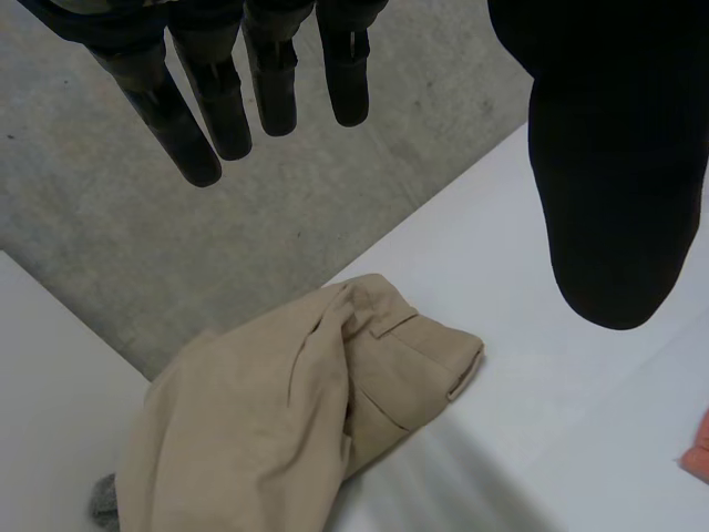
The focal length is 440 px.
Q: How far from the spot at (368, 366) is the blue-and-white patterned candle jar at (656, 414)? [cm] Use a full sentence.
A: I can't see the blue-and-white patterned candle jar here.
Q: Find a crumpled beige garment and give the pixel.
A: (300, 433)
